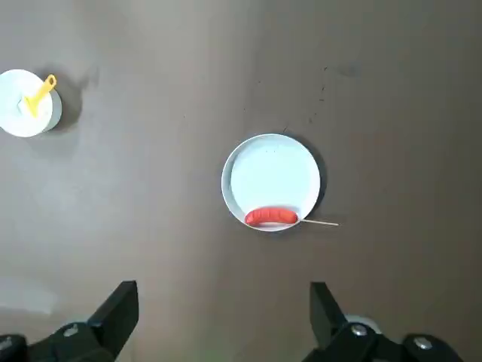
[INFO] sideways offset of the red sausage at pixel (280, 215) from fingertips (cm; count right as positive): 7.8
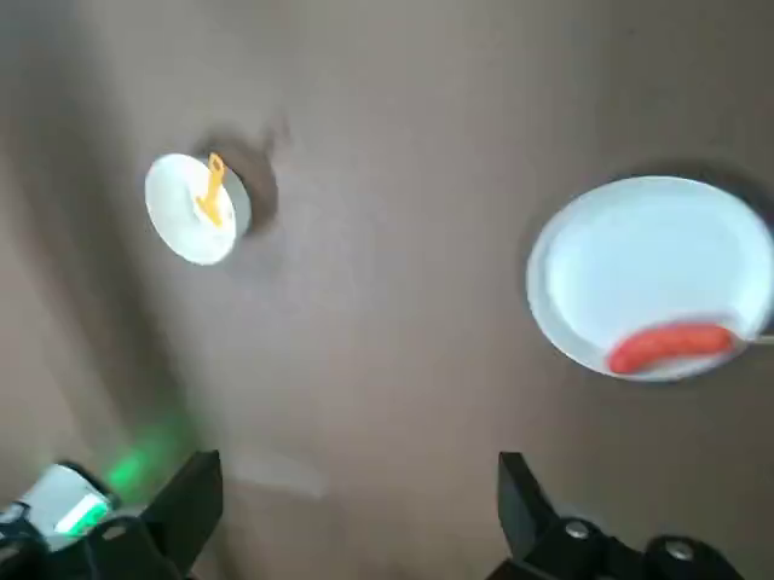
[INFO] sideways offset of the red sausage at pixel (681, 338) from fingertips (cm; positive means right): 25.1
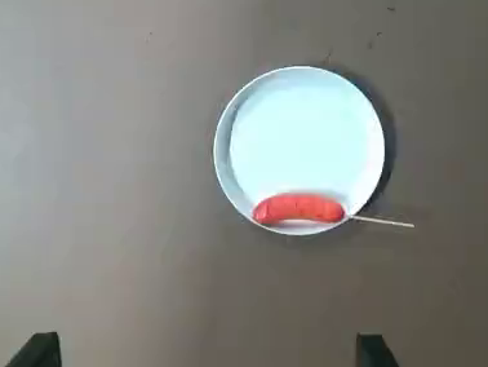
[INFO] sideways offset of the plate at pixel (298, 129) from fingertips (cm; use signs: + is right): 7.2
